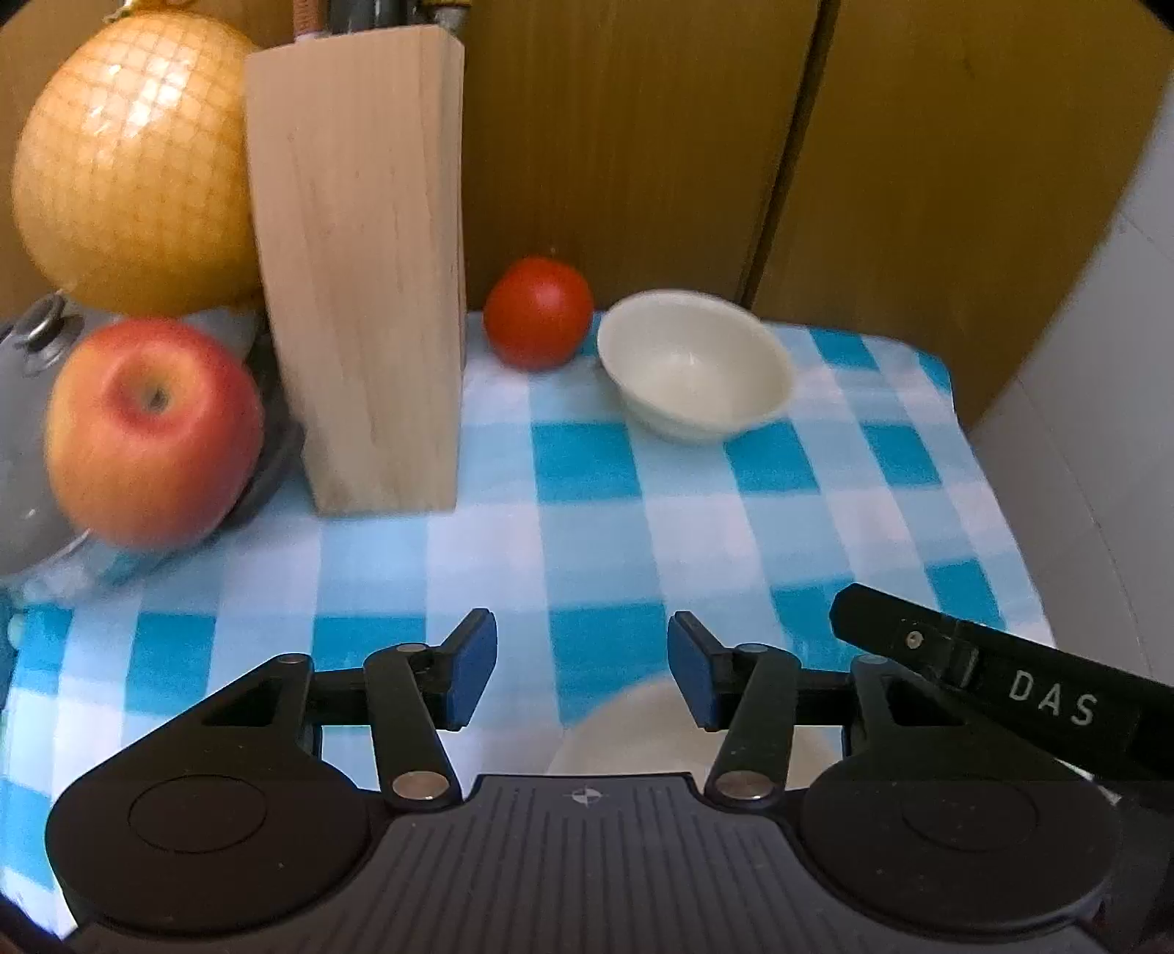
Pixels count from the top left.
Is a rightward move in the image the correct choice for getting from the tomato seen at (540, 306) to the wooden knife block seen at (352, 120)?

no

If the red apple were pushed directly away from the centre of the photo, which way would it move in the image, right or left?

left

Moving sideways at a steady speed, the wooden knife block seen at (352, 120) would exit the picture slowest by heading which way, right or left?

right

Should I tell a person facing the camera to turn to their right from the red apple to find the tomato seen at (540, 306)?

no

